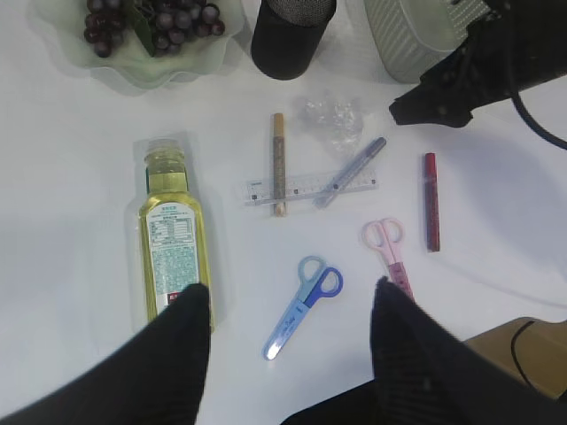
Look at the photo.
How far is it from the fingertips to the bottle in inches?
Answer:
12.1
